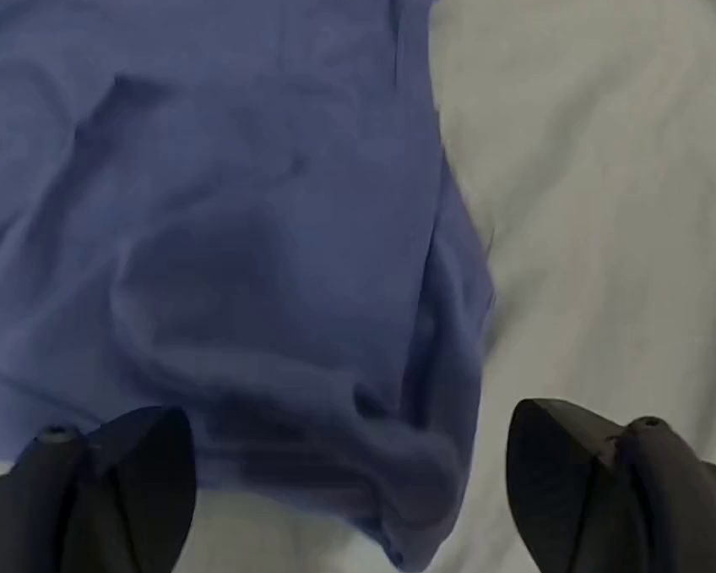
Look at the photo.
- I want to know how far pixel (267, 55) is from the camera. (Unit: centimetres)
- 22.4cm, roughly.
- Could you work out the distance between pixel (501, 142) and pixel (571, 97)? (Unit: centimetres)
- ~5.5cm
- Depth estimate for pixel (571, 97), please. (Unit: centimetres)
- About 21.6cm.
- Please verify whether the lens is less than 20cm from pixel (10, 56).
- no
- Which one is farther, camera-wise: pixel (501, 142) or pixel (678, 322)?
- Pixel (501, 142), I'd say.
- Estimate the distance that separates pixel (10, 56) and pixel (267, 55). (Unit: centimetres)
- Around 18.7cm.
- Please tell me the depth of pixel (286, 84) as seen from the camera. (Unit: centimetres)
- Its depth is about 21.4cm.
